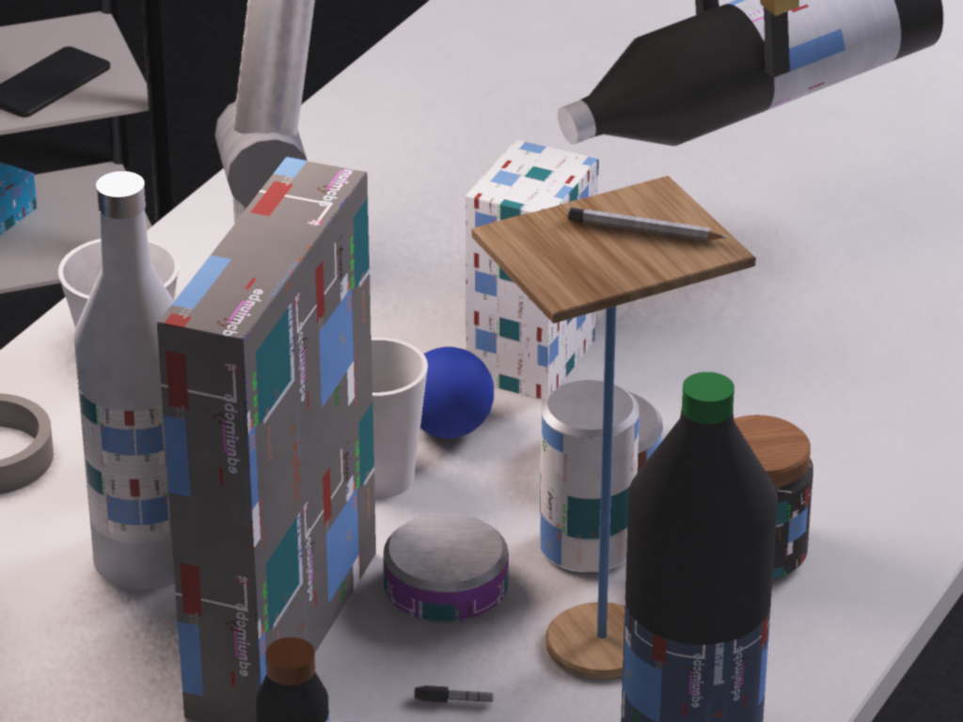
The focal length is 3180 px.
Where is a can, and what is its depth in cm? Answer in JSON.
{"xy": [446, 568], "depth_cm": 213.7}
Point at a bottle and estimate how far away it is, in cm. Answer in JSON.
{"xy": [729, 67], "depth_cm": 238.8}
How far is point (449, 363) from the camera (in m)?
2.282
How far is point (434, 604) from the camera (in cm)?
213.0
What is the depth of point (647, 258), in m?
1.929
